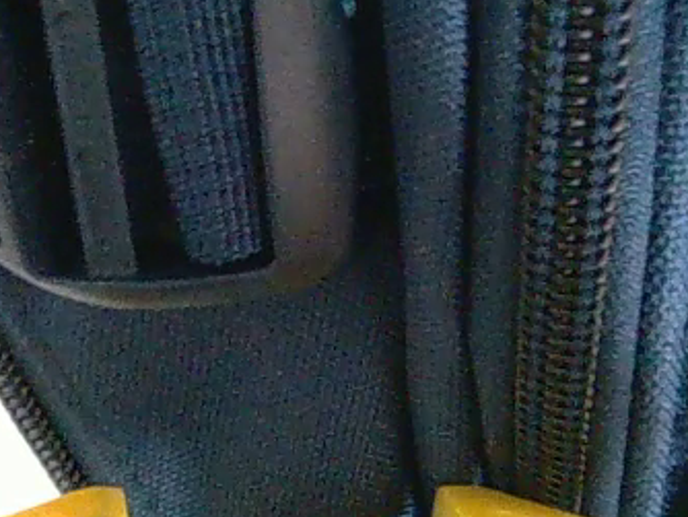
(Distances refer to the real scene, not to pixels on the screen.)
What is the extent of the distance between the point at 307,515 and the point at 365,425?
0.013 meters

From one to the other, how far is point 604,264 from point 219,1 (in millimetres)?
41

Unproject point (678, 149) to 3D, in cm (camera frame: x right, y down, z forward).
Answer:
(2.9, -1.0, 7.3)

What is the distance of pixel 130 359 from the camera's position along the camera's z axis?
0.279 feet

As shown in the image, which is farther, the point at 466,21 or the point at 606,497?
the point at 606,497

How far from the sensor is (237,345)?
8.5 cm

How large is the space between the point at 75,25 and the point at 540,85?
3.9cm

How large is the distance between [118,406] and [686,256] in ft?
0.194

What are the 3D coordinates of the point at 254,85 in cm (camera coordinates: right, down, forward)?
(-0.8, -1.5, 6.8)

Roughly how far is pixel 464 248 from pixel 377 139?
0.047ft

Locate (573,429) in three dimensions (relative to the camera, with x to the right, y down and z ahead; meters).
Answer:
(0.023, 0.017, 0.083)

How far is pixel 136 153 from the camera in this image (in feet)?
0.230

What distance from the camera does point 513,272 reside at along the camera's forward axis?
0.254 ft

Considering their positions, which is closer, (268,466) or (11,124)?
(11,124)

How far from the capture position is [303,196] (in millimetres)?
72

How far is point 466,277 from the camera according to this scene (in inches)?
3.23

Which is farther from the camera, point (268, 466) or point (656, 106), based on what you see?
point (268, 466)

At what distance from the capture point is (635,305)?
0.078 metres

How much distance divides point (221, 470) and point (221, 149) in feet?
0.130

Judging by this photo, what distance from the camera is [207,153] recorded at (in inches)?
2.74

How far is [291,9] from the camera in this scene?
0.065 m
